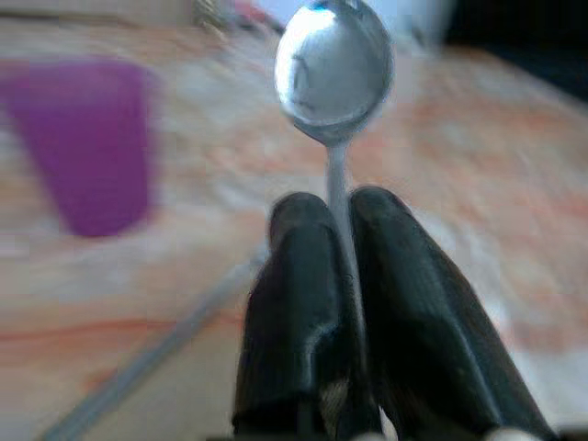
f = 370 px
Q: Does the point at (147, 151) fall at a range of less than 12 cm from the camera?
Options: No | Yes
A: No
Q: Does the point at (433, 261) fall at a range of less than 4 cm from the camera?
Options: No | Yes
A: No
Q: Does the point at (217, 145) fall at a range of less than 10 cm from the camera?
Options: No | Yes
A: No
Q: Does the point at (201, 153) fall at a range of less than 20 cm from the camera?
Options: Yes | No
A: No
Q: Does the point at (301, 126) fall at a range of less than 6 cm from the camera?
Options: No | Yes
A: No
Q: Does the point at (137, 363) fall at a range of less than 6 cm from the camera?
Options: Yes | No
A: No
